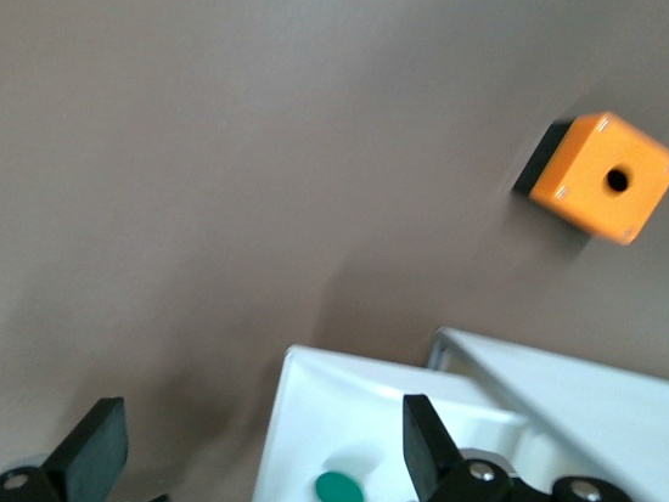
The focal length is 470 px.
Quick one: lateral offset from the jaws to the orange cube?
right: 24.8 centimetres
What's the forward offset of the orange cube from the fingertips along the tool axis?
roughly 20.1 centimetres
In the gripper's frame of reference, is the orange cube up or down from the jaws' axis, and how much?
up: 8.1 centimetres
